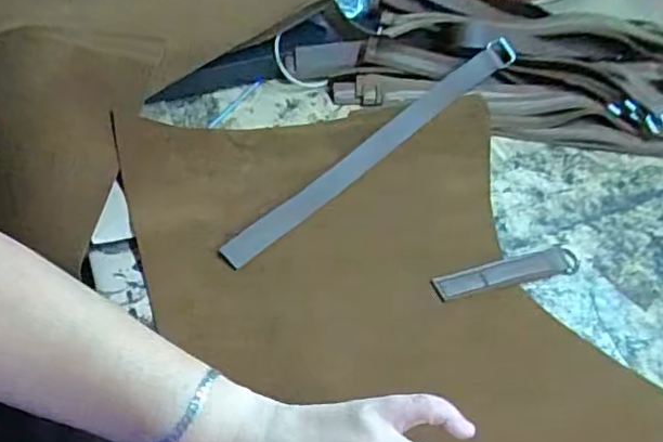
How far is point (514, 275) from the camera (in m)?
0.421
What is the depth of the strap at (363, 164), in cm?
47.7
